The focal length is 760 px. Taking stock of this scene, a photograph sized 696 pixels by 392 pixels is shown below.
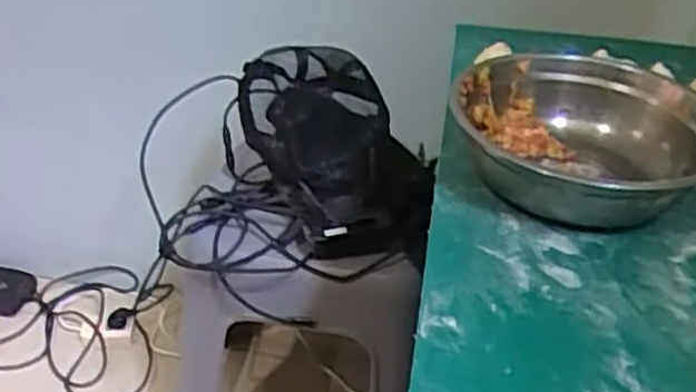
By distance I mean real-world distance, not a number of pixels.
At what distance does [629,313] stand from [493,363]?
104 mm

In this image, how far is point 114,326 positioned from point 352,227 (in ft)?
2.16

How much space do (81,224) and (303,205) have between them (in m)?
0.66

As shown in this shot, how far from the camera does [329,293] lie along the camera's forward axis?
870mm

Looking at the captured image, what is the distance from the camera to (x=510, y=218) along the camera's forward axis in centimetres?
54.7

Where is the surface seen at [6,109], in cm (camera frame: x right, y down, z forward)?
(-60.0, -15.2, 131.5)

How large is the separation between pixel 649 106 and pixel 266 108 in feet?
1.58

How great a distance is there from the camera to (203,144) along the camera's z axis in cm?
100.1

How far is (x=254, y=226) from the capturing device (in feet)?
2.95

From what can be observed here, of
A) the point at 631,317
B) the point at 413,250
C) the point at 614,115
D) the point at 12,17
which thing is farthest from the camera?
the point at 12,17

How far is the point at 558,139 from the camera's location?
2.090ft

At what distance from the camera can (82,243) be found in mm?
1396

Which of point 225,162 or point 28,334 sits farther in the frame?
point 28,334

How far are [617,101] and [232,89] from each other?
492mm

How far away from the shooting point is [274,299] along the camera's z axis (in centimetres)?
88.5

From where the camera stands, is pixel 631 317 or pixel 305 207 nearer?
pixel 631 317

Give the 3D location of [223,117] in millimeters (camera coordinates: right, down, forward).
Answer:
(-159, -100, 965)

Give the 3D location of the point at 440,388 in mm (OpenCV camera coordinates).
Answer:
(51, 106, 419)

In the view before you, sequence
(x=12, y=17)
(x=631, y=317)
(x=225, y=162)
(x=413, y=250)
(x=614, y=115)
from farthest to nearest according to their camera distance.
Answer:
(x=12, y=17)
(x=225, y=162)
(x=413, y=250)
(x=614, y=115)
(x=631, y=317)

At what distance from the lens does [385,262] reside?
86.3cm

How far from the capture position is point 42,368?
127.0 centimetres

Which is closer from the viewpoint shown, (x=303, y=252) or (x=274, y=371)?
(x=303, y=252)

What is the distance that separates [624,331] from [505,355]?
79mm
